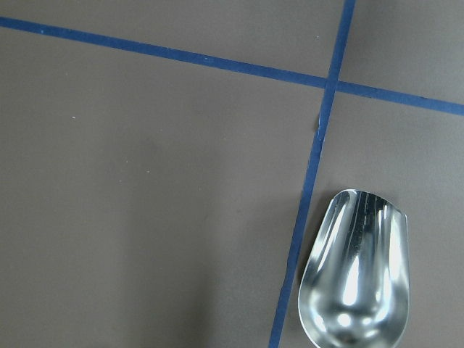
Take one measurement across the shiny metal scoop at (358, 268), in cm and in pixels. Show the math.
True size ≈ 9.3 cm
Edge pixels: (306, 268), (408, 268)
Size in the image = 408 - 306 = 102 px
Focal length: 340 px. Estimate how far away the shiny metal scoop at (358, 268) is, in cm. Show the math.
Depth = focal length * true size / size in the image = 340 * 9.3 / 102 = 31.0 cm
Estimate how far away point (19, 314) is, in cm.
34.5
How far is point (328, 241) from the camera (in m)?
0.316
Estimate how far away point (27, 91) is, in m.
0.332
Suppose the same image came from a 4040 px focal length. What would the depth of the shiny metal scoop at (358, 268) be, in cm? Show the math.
Depth = focal length * true size / size in the image = 4040 * 9.3 / 102 = 368.4 cm
